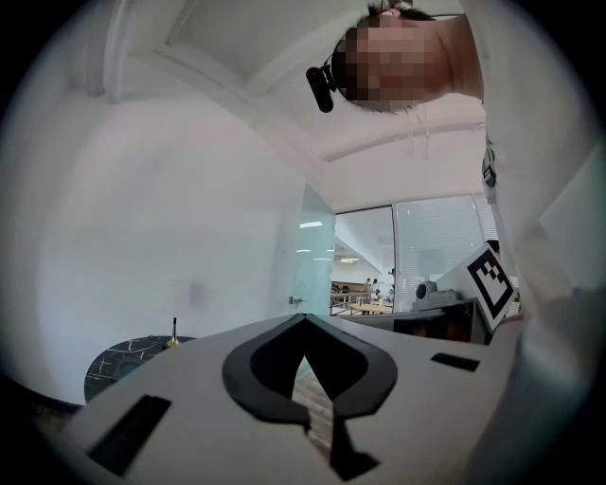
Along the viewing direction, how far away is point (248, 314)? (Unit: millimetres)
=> Looks like 1040 mm.
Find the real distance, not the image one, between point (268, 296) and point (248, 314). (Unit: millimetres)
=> approx 230 mm
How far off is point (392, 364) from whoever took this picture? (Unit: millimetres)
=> Estimated at 43 mm.
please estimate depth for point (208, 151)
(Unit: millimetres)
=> It's 851 mm away.
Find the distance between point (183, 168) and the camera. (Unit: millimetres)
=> About 722 mm.
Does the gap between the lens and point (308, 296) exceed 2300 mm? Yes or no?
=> no
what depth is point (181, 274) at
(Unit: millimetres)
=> About 719 mm.
